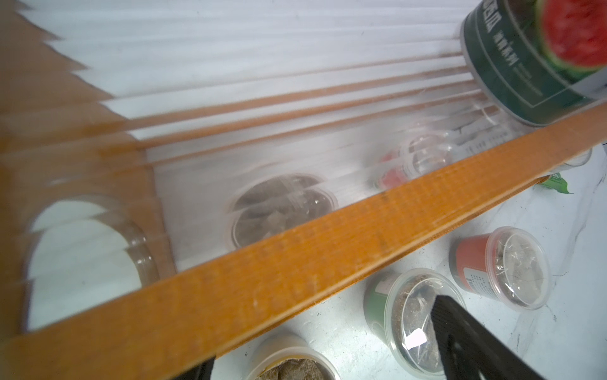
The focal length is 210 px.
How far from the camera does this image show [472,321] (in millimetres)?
76

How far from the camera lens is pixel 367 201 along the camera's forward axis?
94 millimetres

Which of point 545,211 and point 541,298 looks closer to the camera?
point 541,298

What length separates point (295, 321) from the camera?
204 mm

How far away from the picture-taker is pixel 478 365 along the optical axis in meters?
0.07

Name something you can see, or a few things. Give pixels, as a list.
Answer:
- dark green tin can [525,66]

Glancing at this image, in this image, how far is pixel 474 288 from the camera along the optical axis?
23.9 cm

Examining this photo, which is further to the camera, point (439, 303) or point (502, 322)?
point (502, 322)

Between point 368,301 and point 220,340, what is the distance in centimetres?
18.4

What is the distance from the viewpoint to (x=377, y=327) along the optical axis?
0.648 feet

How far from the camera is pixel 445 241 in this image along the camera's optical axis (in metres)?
0.28

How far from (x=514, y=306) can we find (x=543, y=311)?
0.16 m

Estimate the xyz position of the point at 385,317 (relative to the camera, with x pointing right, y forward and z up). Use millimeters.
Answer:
(63, 175, -98)

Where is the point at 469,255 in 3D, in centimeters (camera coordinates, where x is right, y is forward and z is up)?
(18.3, 24.3, -7.1)

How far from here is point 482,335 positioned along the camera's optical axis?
0.07 metres

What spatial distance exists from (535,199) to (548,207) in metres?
0.03

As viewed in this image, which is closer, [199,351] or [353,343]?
[199,351]
